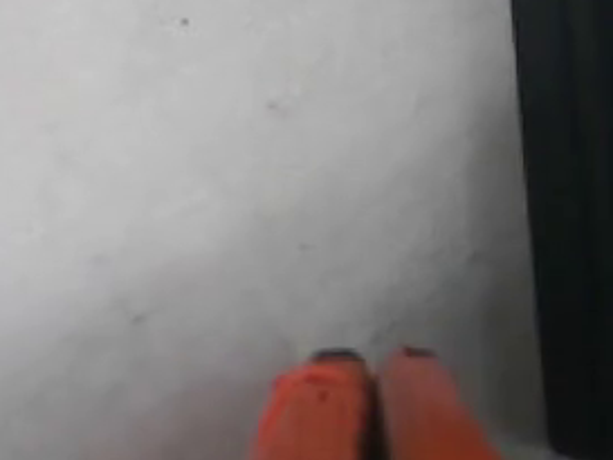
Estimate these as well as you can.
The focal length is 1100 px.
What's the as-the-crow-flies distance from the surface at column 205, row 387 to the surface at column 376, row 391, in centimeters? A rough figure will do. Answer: About 4 cm apart.
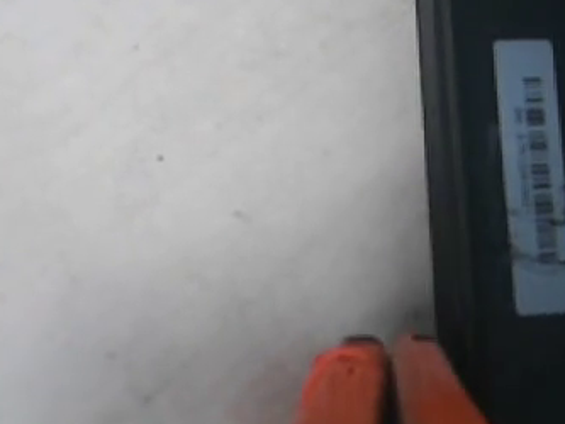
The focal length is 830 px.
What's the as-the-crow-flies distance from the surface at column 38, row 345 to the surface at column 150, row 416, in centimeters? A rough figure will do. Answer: About 2 cm apart.
